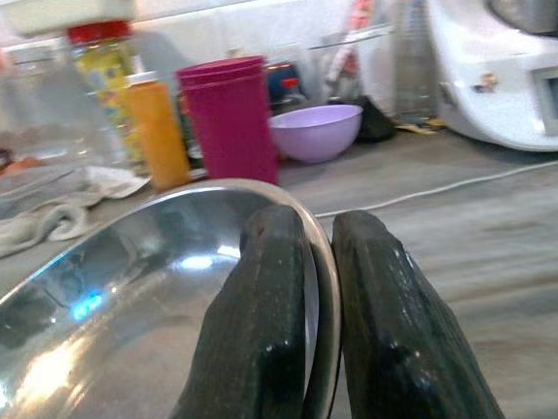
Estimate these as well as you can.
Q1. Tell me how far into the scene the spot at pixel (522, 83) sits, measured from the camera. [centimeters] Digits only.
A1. 44.5

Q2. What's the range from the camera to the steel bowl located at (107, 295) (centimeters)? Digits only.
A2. 19.3

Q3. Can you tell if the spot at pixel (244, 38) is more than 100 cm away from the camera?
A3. No

